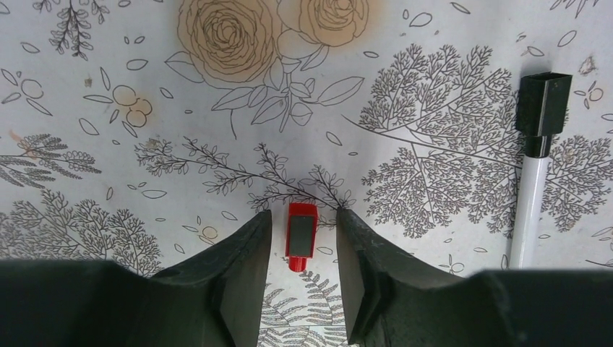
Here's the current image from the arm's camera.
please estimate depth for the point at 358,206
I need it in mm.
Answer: 150 millimetres
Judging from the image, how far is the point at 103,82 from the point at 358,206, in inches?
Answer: 4.8 inches
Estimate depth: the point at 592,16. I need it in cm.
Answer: 11.9 centimetres
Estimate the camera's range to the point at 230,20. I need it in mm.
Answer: 117 millimetres
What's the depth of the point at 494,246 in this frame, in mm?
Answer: 161 millimetres
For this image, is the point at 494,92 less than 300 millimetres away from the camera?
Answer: yes
